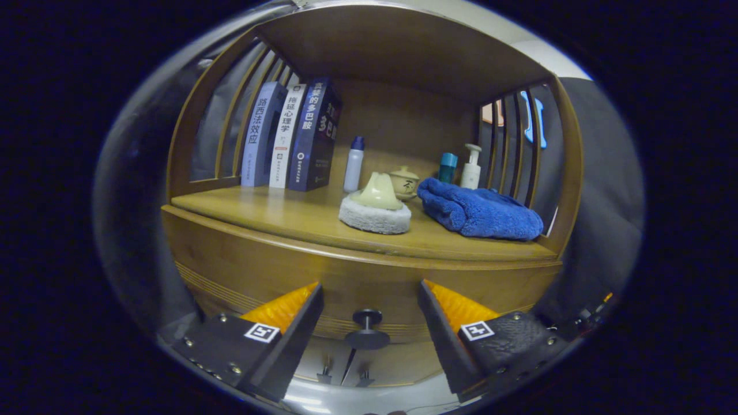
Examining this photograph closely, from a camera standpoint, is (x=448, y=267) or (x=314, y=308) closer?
(x=314, y=308)

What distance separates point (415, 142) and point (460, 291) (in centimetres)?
42.2

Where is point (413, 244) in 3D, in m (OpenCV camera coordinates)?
(0.033, 0.028, 0.153)

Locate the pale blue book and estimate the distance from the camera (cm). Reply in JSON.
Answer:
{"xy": [262, 134], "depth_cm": 26.7}

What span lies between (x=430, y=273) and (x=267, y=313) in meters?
0.12

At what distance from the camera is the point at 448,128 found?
1.439 ft

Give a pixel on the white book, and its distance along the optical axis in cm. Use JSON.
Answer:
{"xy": [286, 135], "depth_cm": 28.6}

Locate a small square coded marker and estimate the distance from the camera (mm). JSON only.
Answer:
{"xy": [262, 332], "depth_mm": 60}

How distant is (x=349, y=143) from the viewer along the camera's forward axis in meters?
0.44

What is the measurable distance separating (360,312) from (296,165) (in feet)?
0.92

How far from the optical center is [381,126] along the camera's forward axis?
432 millimetres

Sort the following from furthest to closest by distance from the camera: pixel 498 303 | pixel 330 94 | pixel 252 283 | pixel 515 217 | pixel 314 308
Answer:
pixel 330 94 → pixel 515 217 → pixel 498 303 → pixel 252 283 → pixel 314 308

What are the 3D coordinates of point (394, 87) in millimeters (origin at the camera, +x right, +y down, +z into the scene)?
(58, -400, 402)

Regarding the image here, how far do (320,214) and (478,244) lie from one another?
0.564 ft

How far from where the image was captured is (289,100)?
26.7 centimetres

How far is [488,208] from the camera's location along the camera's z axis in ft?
0.62

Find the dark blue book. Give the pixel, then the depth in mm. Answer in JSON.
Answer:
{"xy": [311, 135], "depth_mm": 288}

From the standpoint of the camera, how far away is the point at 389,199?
177 mm

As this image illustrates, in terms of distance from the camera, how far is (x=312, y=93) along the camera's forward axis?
0.27 m

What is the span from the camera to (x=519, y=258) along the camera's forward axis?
156mm

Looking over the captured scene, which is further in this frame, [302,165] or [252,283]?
[302,165]
